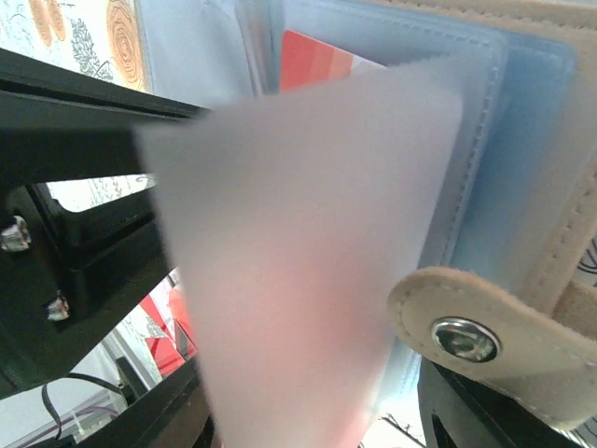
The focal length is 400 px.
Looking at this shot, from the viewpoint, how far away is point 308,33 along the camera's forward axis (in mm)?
92

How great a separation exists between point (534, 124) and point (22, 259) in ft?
0.31

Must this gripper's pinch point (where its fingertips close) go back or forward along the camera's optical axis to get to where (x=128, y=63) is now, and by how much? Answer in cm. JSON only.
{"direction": "forward", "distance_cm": 9.6}

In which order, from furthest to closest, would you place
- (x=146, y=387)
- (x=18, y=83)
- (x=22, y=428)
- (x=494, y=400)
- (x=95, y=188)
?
(x=22, y=428)
(x=146, y=387)
(x=95, y=188)
(x=18, y=83)
(x=494, y=400)

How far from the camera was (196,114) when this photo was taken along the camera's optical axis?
0.10 metres

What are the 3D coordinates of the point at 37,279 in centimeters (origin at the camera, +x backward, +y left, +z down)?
(-8.2, 5.2, 1.1)

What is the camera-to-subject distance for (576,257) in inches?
2.53

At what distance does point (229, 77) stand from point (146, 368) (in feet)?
1.20

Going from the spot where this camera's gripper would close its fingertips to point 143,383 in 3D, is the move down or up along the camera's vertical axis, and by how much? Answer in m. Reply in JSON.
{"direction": "down", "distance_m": 0.143}

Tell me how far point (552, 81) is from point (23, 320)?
0.347ft

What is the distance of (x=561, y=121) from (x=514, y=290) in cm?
3.2

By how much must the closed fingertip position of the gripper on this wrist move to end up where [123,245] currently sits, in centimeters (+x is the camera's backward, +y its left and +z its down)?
(-1.2, 5.3, -2.9)

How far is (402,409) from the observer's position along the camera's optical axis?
11.7cm

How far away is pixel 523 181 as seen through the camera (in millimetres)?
66

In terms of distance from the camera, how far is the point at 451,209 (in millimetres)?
77

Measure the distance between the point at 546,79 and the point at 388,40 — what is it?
1.18 inches

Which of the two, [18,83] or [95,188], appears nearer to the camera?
[18,83]

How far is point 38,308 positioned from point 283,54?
7.7 cm

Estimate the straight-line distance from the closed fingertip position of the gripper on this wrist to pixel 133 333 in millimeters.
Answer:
354

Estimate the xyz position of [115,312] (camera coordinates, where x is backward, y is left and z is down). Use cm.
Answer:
(-10.0, 4.5, 2.2)

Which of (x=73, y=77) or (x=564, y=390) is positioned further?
(x=73, y=77)

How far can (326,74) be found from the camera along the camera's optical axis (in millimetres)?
86

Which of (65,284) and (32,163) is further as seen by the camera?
(65,284)

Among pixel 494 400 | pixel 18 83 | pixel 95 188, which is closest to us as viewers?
pixel 494 400

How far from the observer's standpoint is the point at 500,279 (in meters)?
0.07

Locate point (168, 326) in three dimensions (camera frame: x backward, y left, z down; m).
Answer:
(-0.289, 0.092, 0.073)

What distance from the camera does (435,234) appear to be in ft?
0.26
